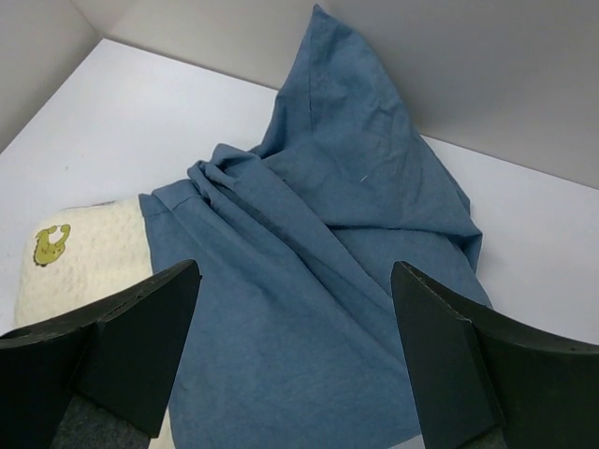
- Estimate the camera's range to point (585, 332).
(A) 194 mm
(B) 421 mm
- B
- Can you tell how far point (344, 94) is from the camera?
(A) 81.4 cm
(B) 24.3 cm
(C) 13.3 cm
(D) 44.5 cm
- D
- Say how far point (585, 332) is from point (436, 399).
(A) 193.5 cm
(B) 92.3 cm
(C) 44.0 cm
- C
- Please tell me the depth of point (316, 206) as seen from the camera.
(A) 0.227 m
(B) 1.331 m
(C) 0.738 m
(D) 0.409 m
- D
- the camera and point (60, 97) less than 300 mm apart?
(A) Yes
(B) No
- B
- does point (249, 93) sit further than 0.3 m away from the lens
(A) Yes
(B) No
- A
